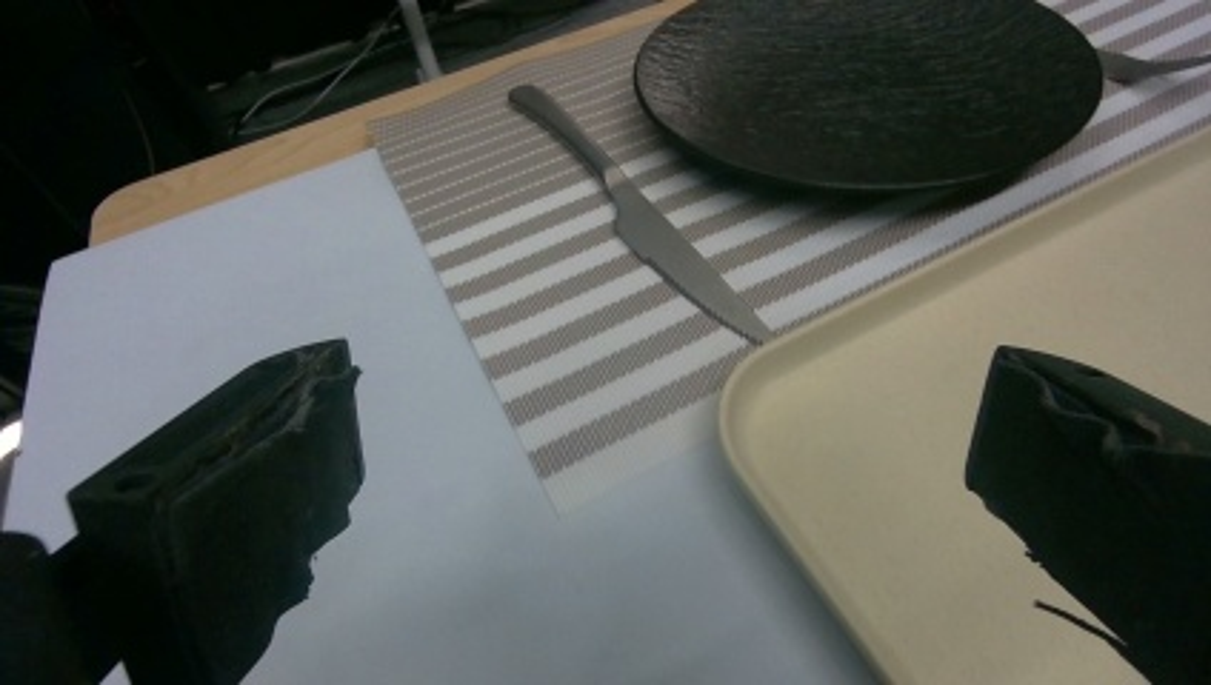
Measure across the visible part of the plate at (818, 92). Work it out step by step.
Real span ≈ 19.6 cm
Edges: (638, 95), (1101, 95)
Span in the image = 1101 - 638 = 463 px
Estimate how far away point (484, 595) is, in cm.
17.8
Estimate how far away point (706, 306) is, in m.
0.236
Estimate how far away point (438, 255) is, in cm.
27.5
